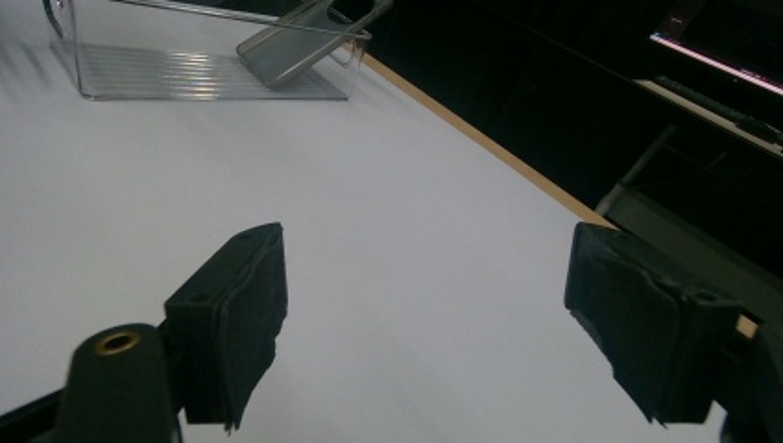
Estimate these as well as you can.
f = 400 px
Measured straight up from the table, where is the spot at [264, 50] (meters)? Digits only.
0.035
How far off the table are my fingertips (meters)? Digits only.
0.105
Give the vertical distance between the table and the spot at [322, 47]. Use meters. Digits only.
0.053
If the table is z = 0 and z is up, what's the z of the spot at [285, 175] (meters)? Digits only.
0.000
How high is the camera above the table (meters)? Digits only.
0.170
